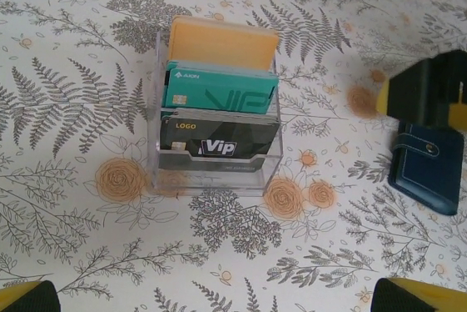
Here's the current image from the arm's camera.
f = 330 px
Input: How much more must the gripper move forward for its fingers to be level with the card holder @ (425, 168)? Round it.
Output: About 24 centimetres.
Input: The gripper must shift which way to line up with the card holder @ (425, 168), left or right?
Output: It's right for the card holder @ (425, 168).
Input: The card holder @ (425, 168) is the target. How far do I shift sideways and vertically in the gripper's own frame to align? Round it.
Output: Go 23 centimetres right and 7 centimetres down.
